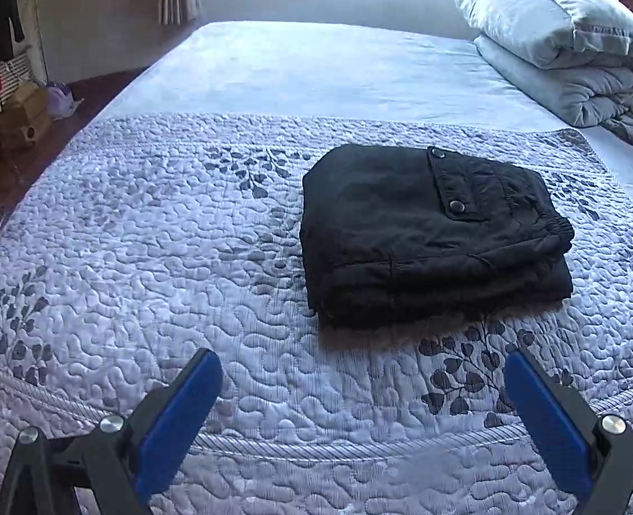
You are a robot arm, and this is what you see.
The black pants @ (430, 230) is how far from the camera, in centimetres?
about 35 centimetres

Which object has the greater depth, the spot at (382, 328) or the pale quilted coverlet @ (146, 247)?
the pale quilted coverlet @ (146, 247)

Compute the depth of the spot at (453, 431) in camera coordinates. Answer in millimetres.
about 284 millimetres

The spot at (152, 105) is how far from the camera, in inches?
about 29 inches

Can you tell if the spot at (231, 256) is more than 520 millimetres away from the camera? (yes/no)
no

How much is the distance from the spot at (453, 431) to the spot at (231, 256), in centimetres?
about 31 centimetres

